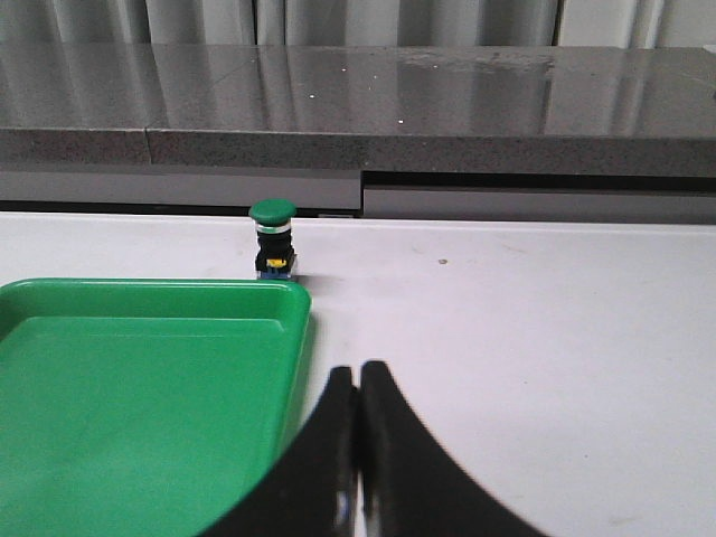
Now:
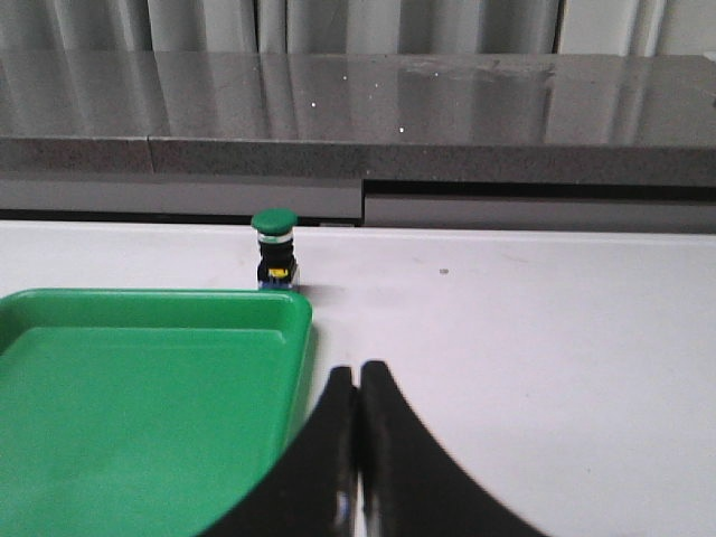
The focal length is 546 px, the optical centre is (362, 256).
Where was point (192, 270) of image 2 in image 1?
[191, 260]
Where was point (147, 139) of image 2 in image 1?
[144, 130]
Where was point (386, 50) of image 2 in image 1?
[385, 43]
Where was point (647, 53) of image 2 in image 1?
[647, 45]
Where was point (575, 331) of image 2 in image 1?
[574, 321]
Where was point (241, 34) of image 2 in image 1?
[239, 26]
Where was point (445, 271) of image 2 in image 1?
[444, 261]
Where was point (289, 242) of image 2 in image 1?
[287, 232]
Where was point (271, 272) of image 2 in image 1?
[269, 262]
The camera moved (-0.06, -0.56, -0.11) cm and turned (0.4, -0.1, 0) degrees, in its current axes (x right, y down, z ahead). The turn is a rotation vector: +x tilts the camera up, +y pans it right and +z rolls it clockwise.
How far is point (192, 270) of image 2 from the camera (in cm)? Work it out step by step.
Same point in image 1: (191, 260)
Lens distortion: small
Corrected for the turn = (191, 260) rotated by (-0.4, 0.1, 0) degrees = (192, 264)
Disparity in y = 264 − 270 = -6 px, too small to triangulate
Depth ≈ 52.9 cm
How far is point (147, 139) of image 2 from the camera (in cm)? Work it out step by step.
Same point in image 1: (144, 130)
Lens distortion: small
Corrected for the turn = (144, 130) rotated by (-0.4, 0.1, 0) degrees = (145, 134)
Disparity in y = 134 − 139 = -5 px, too small to triangulate
Depth ≈ 58.5 cm
